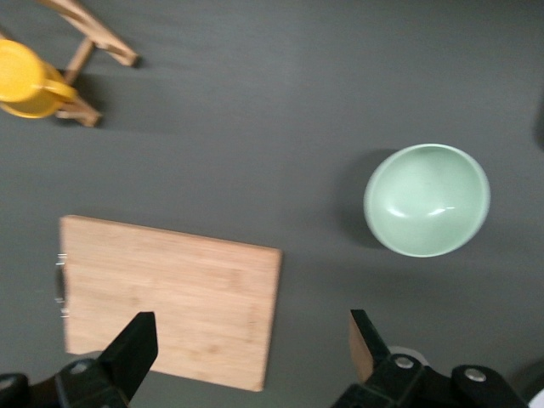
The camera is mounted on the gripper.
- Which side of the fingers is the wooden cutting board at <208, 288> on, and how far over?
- 87 millimeters left
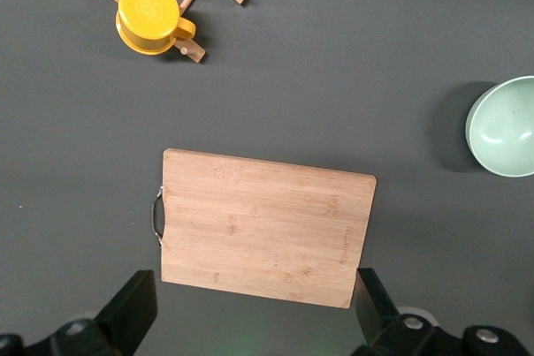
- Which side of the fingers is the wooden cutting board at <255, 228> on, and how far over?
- 28 millimeters left
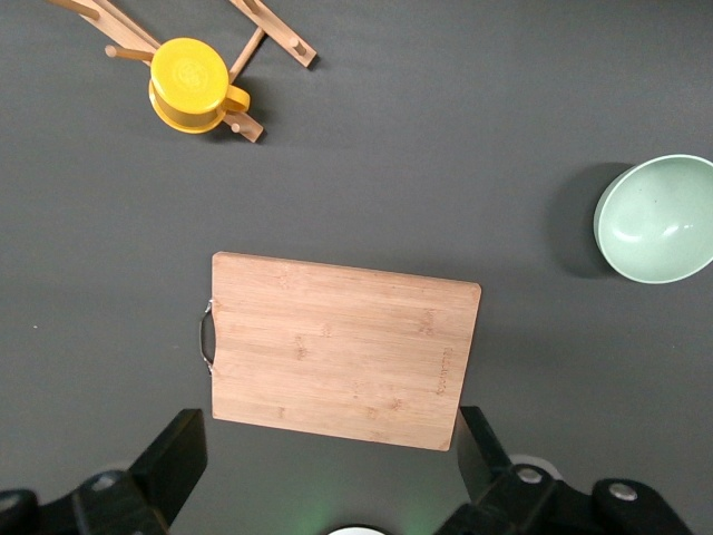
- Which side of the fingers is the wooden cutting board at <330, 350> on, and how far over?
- 28 millimeters left
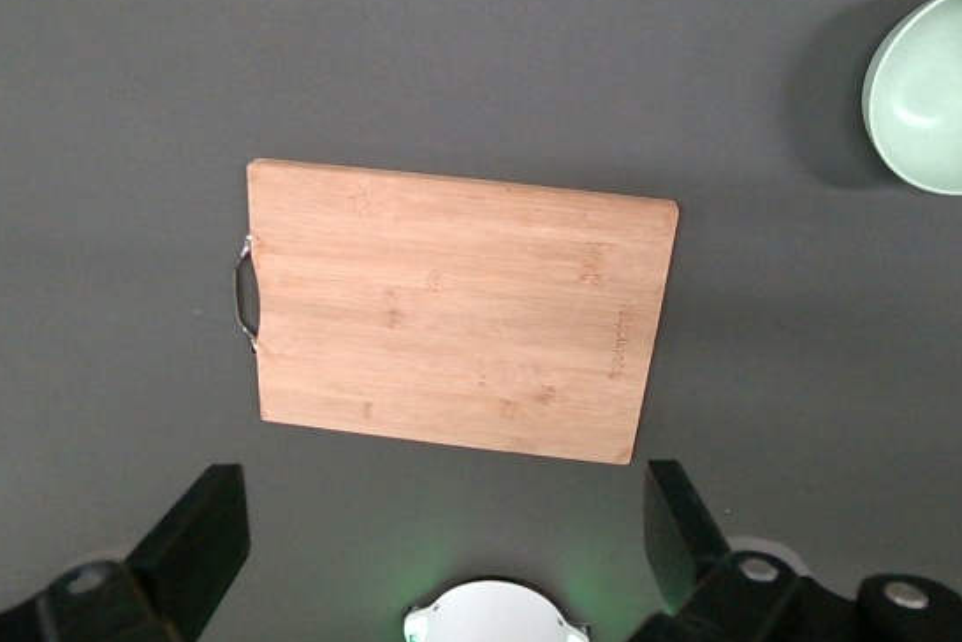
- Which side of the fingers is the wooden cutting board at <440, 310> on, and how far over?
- 31 millimeters left
